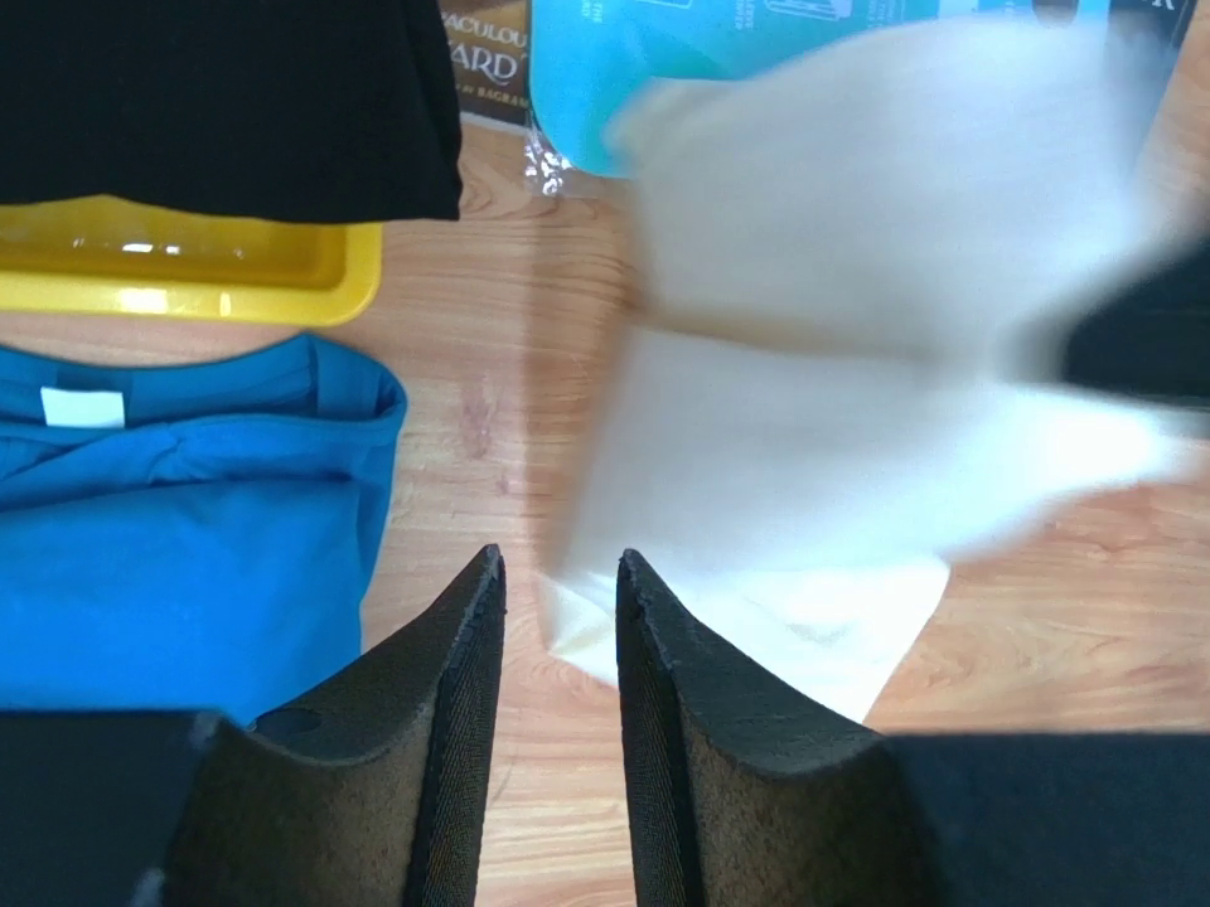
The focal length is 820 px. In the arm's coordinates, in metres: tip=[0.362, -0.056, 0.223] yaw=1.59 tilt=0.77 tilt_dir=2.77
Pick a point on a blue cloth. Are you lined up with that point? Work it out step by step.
Blue cloth: pixel (5, 562)
Where the gripper would land, going straight down: (398, 430)
Error right in the picture ≈ -0.136 m
Error up in the picture ≈ -0.038 m
Picture right, in the arm's axes = (cos(yaw), sin(yaw)) = (cos(1.59), sin(1.59)) = (-0.019, 1.000)
Picture up, in the arm's axes = (-sin(yaw), cos(yaw)) = (-1.000, -0.019)
Move = error right × picture right + error up × picture up = -0.136 × (-0.019, 1.000) + (-0.038) × (-1.000, -0.019) = (0.041, -0.135) m
Goal = tip + move = (0.362, -0.056) + (0.041, -0.135) = (0.403, -0.191) m
Length of the move = √(0.041² + (-0.135)²) = 0.141 m
Lined up (within 0.02 m)? 0.141 ≥ 0.02, so no
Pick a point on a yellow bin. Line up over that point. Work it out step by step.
Yellow bin: pixel (101, 253)
Where the gripper would land, going straight down: (398, 430)
Error right in the picture ≈ -0.099 m
Error up in the picture ≈ 0.065 m
Picture right, in the arm's axes = (cos(yaw), sin(yaw)) = (cos(1.59), sin(1.59)) = (-0.019, 1.000)
Picture up, in the arm's axes = (-sin(yaw), cos(yaw)) = (-1.000, -0.019)
Move = error right × picture right + error up × picture up = -0.099 × (-0.019, 1.000) + 0.065 × (-1.000, -0.019) = (-0.063, -0.100) m
Goal = tip + move = (0.362, -0.056) + (-0.063, -0.100) = (0.299, -0.156) m
Length of the move = √((-0.063)² + (-0.100)²) = 0.118 m
Lined up before the move (within 0.02 m)? 0.118 ≥ 0.02, so no
